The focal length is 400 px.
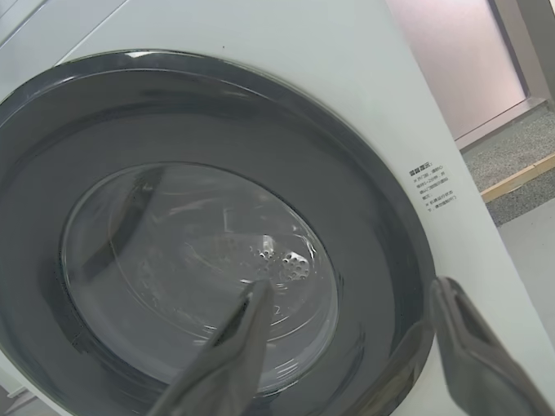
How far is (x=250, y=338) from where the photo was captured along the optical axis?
3.59 inches

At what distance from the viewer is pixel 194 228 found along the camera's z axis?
1.508 feet

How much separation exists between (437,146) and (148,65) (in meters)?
0.248

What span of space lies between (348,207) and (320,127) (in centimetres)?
7.6

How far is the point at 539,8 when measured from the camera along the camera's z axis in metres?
0.970

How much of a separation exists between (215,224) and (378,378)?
0.242 metres

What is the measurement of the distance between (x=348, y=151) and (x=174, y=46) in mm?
170

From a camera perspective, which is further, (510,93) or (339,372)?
(510,93)

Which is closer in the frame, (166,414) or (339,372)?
(166,414)

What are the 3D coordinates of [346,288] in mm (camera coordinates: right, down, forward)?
(69, 82, 401)

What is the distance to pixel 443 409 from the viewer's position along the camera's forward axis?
0.463 m

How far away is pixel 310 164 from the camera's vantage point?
13.45 inches

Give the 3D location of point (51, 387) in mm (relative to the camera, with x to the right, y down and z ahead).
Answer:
(-257, 205, 490)

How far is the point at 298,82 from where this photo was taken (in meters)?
0.351

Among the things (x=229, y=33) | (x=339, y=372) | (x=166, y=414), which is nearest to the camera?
(x=166, y=414)

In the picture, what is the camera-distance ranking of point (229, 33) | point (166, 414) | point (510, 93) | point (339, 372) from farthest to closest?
point (510, 93) > point (339, 372) > point (229, 33) > point (166, 414)

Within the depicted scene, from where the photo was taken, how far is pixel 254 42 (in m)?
0.346

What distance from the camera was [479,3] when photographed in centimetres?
112.0

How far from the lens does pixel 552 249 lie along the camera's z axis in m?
0.789

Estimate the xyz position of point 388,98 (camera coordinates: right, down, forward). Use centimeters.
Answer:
(9.5, -9.5, 34.3)

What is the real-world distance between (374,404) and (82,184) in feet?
1.221

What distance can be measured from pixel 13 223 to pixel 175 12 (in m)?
0.258

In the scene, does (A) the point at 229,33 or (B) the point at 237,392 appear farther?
(A) the point at 229,33
